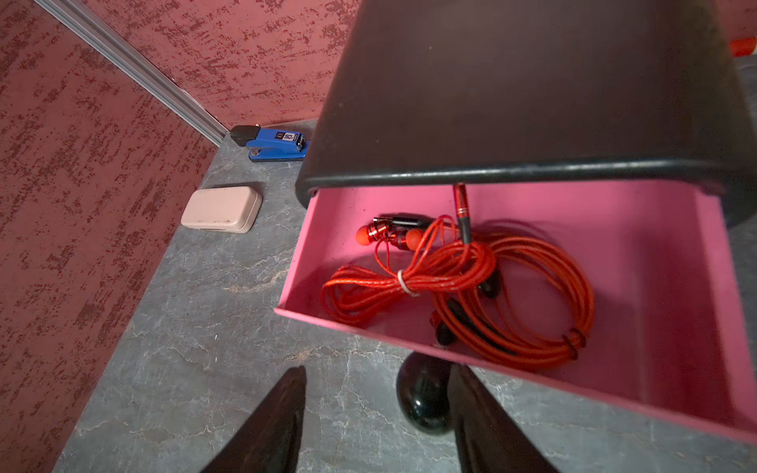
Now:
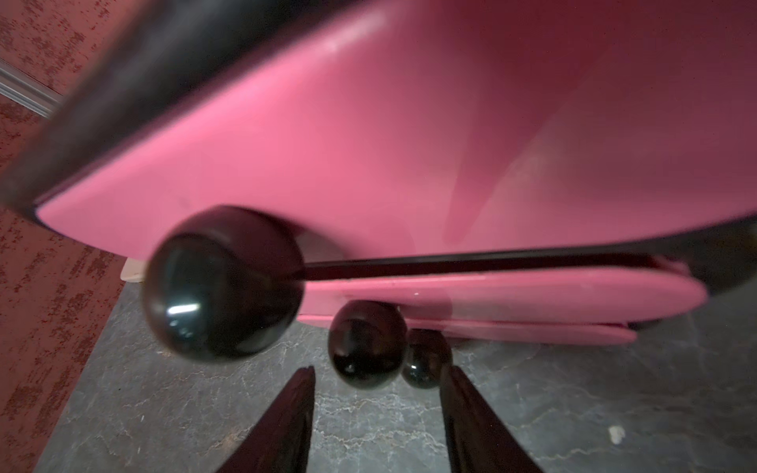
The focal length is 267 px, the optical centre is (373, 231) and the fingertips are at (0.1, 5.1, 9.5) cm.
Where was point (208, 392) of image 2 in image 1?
[280, 321]
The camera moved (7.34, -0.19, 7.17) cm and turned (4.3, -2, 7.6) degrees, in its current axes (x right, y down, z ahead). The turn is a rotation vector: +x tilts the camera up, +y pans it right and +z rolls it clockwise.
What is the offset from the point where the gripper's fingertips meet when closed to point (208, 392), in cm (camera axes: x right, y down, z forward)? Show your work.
Same point in image 1: (280, 321)
Lens distortion: small
With the camera's turn undone = (280, 321) rotated by (-4.3, 2, -7.6) degrees = (302, 354)
Shift in x = 302 - 208 = 94 px
Pixels from centre = 302 - 373 = -71 px
Depth = (focal length * move right - pixels from centre * move ahead) / shift = (267 * 7.34 - (-71) * 7.17) / 94 = (1959.78 - (-509.07)) / 94 = 2468.85 / 94 = 26.3 cm
Right of the camera ~ -16.3 cm
Down from the camera ~ 15.0 cm
Offset = (right, down, depth) - fingertips = (-16.3, 15.0, 26.3) - (0.1, 5.1, 9.5) = (-16.4, 9.9, 16.8) cm
Between the fingers? no
